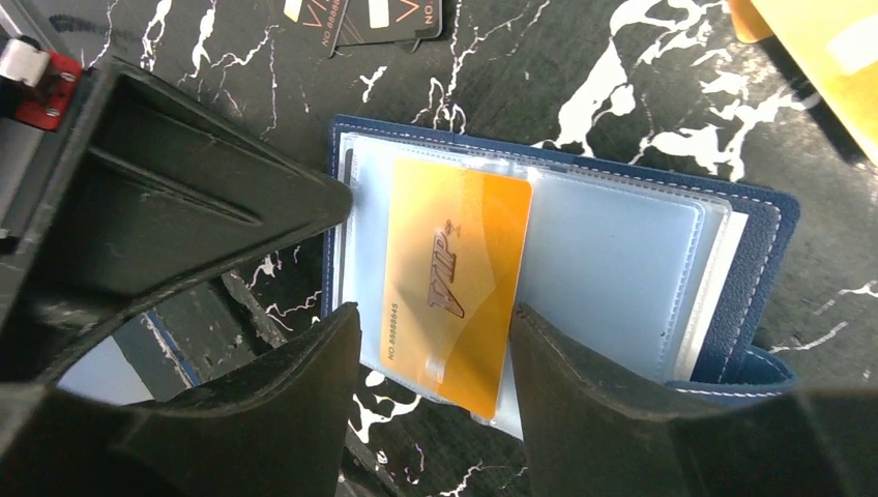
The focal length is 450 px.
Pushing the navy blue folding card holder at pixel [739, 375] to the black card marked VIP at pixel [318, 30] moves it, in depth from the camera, farther
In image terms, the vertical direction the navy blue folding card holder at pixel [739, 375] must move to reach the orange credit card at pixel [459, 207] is up.
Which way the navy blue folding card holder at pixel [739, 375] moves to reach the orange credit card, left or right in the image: left.
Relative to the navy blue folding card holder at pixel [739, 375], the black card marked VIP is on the left in the image.
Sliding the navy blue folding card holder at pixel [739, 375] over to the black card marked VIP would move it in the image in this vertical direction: up.
